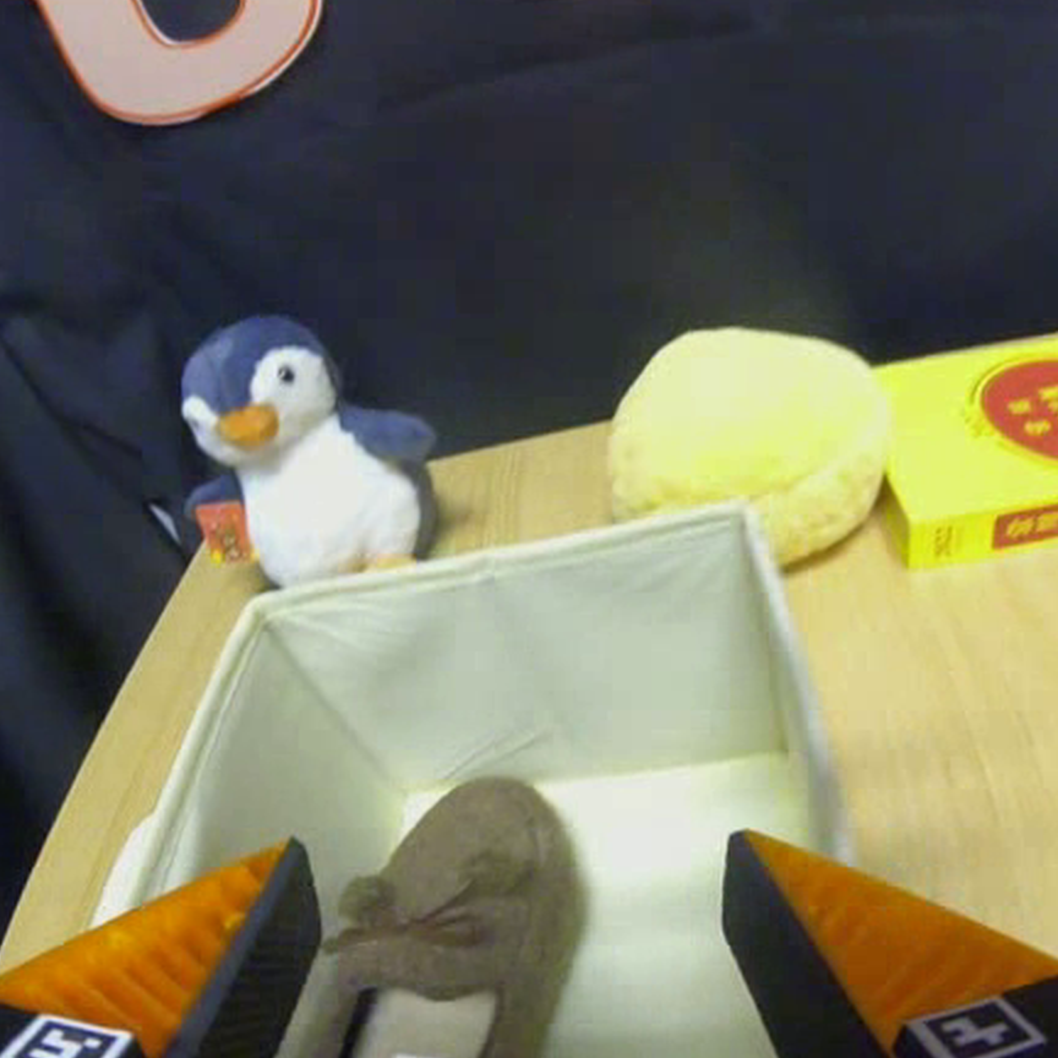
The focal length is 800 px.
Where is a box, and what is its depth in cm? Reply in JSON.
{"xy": [576, 662], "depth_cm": 30.5}
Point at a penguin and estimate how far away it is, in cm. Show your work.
Position in the image: (326, 461)
Edge pixels: (214, 457), (433, 433)
Span in pixels = sqrt((433 - 214)^2 + (457 - 433)^2) = 220 px
True span: about 14.8 cm
Depth = focal length * true span / span in pixels = 800 * 14.8 / 220 = 53.8 cm
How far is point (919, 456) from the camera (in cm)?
42.7
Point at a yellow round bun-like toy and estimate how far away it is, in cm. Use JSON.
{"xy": [750, 417], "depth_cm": 38.5}
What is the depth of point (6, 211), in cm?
66.3
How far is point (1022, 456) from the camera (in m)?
0.398
